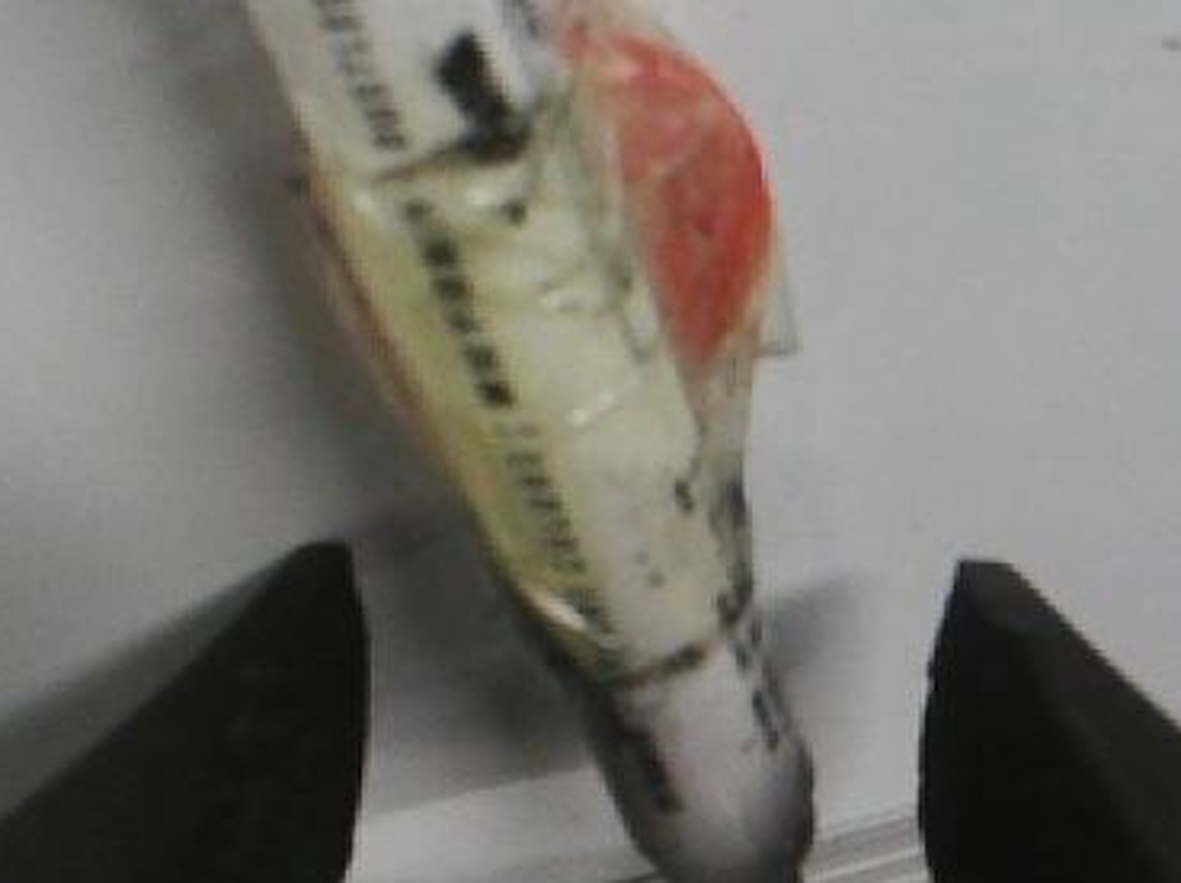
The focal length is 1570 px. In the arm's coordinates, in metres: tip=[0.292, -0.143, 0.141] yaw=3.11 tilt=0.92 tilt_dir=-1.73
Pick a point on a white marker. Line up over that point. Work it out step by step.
White marker: at (558, 411)
Spot straight below the gripper: (646, 666)
Gap right in the picture ≈ -0.011 m
Gap up in the picture ≈ 0.005 m
Picture right, in the arm's axes = (cos(yaw), sin(yaw)) = (cos(3.11), sin(3.11)) = (-1.000, 0.032)
Picture up, in the arm's axes = (-sin(yaw), cos(yaw)) = (-0.032, -1.000)
Move = gap right * picture right + gap up * picture up = -0.011 * (-1.000, 0.032) + 0.005 * (-0.032, -1.000) = (0.011, -0.005) m
Goal = tip + move = (0.292, -0.143) + (0.011, -0.005) = (0.303, -0.148) m
Length of the move = sqrt(0.011^2 + (-0.005)^2) = 0.012 m
Already lined up (within 0.02 m)? 0.012 < 0.02, so yes
